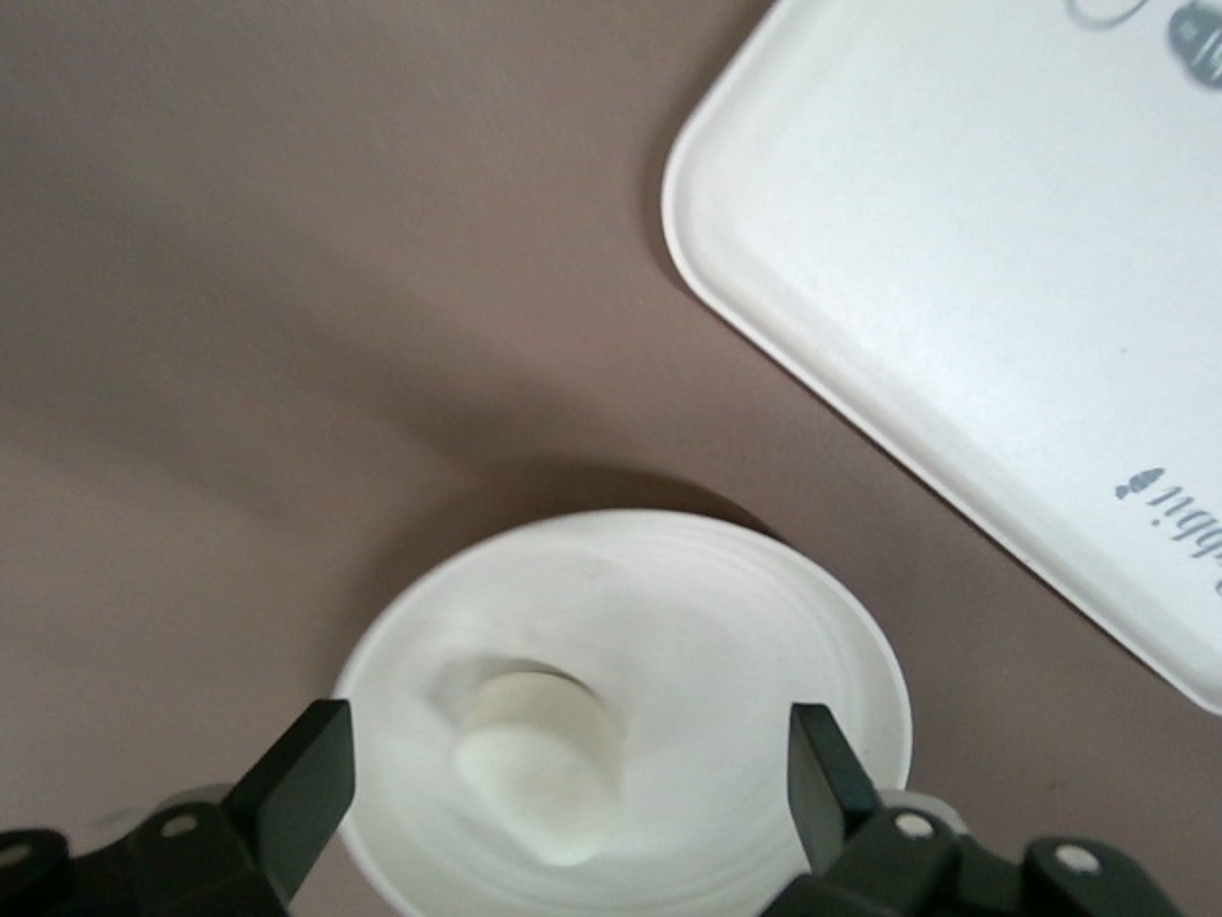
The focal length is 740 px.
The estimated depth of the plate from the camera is 10.0 in.
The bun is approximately 2.7 in in width.
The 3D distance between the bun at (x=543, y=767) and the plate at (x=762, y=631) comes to 3.5 in.
